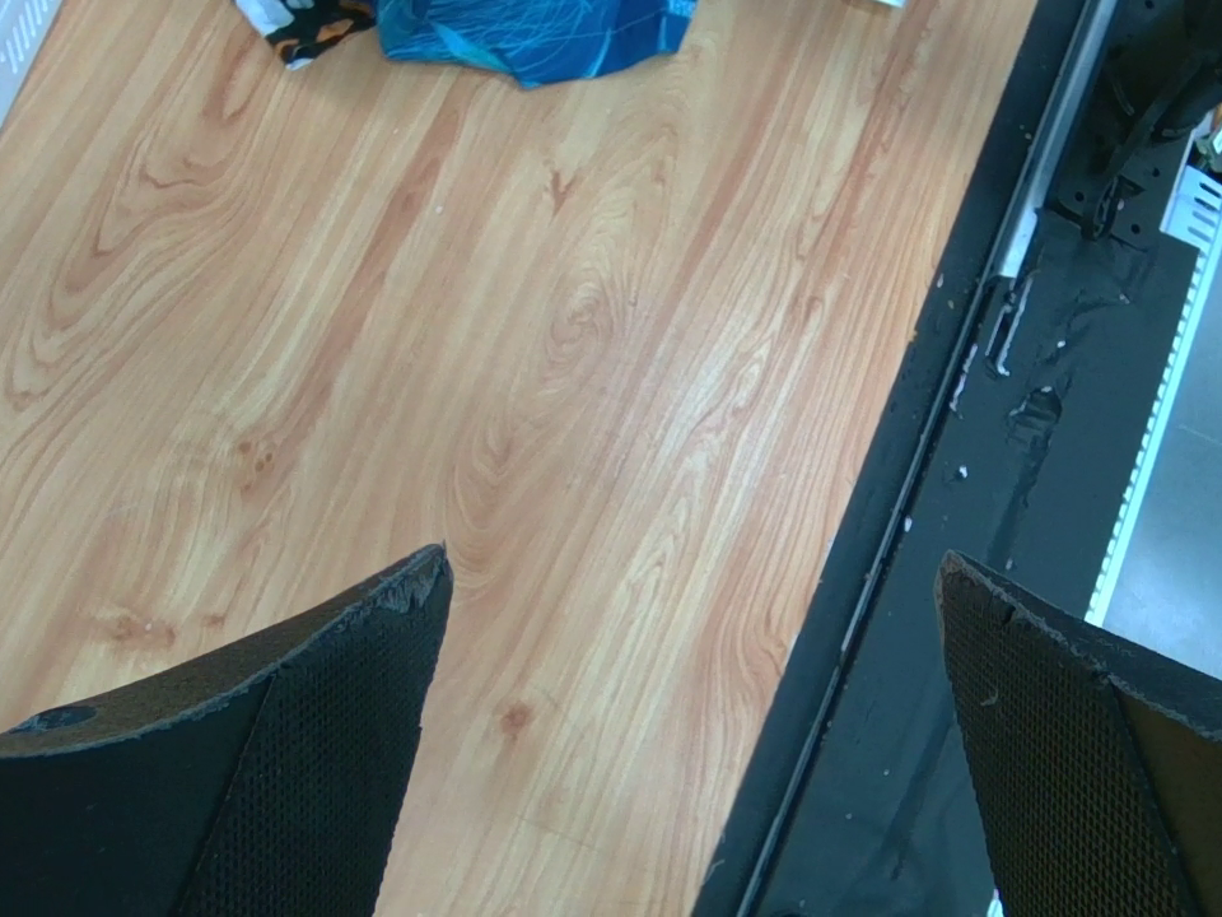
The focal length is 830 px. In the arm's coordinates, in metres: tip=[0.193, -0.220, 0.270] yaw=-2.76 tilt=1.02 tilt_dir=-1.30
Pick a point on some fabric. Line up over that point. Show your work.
Fabric: at (535, 40)
Where the gripper would land: (596, 575)
Gap right in the picture ≈ -0.040 m
Gap up in the picture ≈ 0.265 m
Picture right, in the arm's axes = (cos(yaw), sin(yaw)) = (cos(-2.76), sin(-2.76)) = (-0.928, -0.372)
Picture up, in the arm's axes = (-sin(yaw), cos(yaw)) = (0.372, -0.928)
Move = gap right × picture right + gap up × picture up = -0.040 × (-0.928, -0.372) + 0.265 × (0.372, -0.928) = (0.136, -0.231) m
Goal = tip + move = (0.193, -0.220) + (0.136, -0.231) = (0.329, -0.451) m
Distance to move = √(0.136² + (-0.231)²) = 0.268 m
Lined up already (within 0.02 m)? 0.268 ≥ 0.02, so no
